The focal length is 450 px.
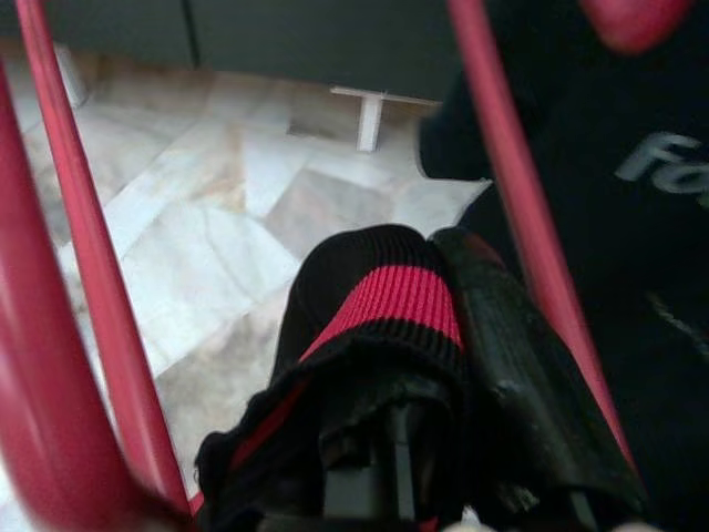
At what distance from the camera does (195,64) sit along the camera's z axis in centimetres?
88.1

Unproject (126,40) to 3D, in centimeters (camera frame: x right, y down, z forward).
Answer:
(-44.5, -43.0, 85.9)

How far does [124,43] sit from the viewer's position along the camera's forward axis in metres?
0.864

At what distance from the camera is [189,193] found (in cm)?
97.6

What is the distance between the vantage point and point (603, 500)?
6.3cm

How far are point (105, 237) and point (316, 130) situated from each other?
3.566 feet

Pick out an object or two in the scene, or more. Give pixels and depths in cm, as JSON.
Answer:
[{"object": "red-striped cuff", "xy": [388, 305], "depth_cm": 6.3}]

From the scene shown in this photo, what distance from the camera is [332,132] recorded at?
112.7cm

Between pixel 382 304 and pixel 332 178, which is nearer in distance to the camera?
pixel 382 304

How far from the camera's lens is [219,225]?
938 millimetres

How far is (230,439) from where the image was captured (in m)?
0.070

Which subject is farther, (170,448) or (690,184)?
(690,184)

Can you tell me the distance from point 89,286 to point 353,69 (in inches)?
34.08

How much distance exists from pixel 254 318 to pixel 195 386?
154 mm

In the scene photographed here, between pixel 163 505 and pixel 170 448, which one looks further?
pixel 170 448

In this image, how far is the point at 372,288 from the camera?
0.069m

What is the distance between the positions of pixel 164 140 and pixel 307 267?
109.3 centimetres

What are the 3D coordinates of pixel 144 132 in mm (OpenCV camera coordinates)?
(-509, -312, 1066)
